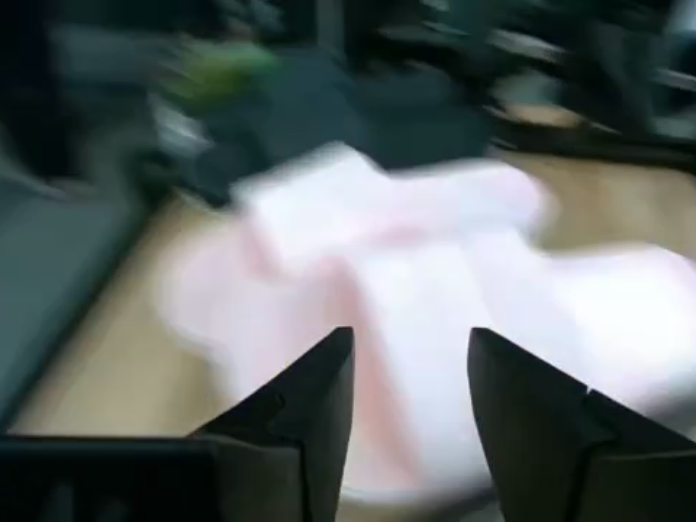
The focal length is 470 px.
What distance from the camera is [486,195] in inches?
12.86

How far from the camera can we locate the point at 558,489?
0.221 feet

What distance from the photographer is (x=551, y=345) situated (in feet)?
0.764

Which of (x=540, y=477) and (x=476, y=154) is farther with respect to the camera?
(x=476, y=154)

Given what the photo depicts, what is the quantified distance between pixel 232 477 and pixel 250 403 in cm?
2.9

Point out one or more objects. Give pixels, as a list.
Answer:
- blurred pink slides (454, 290)

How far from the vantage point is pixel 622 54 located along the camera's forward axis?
1.233ft

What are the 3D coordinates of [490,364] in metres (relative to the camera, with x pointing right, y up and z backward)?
(0.029, -0.021, -0.094)

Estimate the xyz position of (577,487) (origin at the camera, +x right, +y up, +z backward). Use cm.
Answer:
(3.2, -3.1, -6.2)

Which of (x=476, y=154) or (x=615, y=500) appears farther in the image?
(x=476, y=154)

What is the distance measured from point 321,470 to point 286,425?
0.014 m

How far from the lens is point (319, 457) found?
7.0 centimetres

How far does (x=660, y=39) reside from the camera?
35.4 cm

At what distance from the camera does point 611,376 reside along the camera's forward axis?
0.227 meters

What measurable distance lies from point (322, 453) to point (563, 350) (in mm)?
197

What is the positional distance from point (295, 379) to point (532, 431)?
0.040 meters

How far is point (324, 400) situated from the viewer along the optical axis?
0.234 feet

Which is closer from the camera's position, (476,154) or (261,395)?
(261,395)
